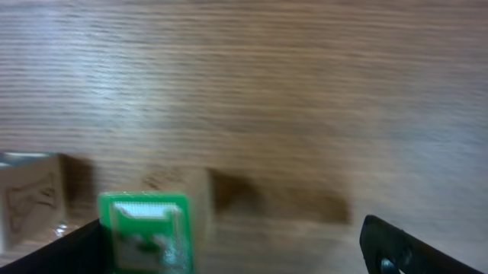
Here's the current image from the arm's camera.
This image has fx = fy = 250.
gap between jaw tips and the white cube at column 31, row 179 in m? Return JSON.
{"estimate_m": 0.083}
